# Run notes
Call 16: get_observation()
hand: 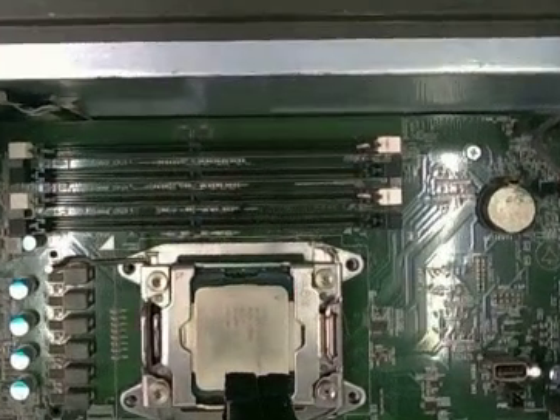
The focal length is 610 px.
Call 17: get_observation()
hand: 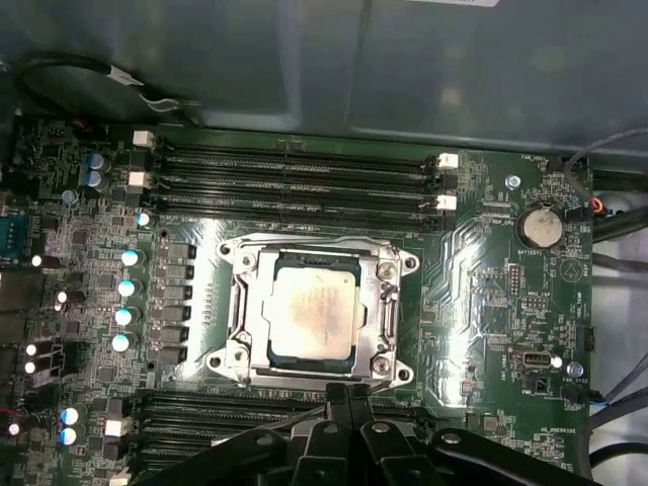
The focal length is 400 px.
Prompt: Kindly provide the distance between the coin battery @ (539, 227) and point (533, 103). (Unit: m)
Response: 0.067 m

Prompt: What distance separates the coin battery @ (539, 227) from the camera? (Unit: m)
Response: 0.202 m

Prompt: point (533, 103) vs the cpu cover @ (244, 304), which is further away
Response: The cpu cover @ (244, 304)

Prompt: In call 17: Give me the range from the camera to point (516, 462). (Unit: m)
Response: 0.093 m

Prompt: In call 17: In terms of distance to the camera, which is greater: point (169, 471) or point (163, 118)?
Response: Point (163, 118)

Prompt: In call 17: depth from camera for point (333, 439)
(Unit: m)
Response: 0.103 m

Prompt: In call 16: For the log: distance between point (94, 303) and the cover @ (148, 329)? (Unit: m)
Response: 0.026 m

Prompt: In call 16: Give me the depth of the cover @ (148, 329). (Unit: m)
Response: 0.254 m

